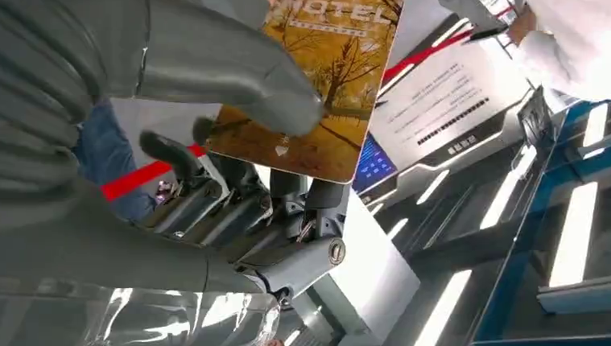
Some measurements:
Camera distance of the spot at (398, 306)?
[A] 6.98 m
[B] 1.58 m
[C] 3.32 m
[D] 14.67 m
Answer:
[C] 3.32 m
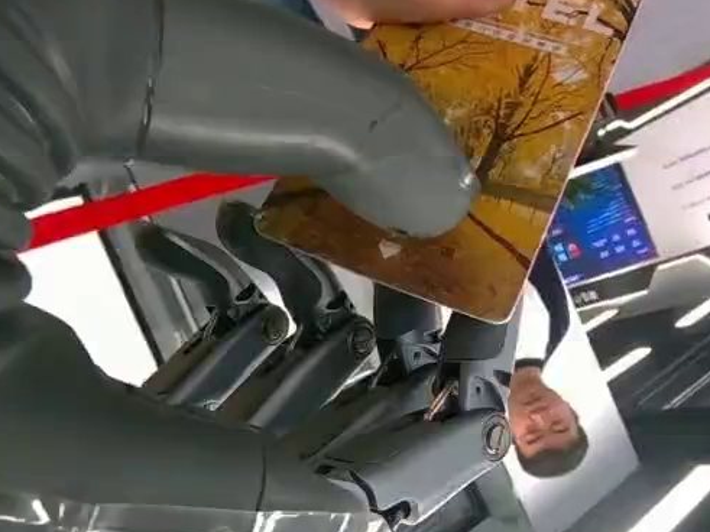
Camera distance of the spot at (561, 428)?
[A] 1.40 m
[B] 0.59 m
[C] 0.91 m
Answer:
[A] 1.40 m
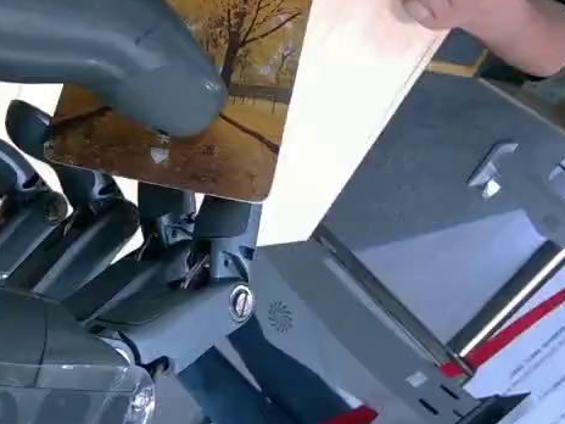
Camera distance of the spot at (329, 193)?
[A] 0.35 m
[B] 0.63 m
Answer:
[B] 0.63 m
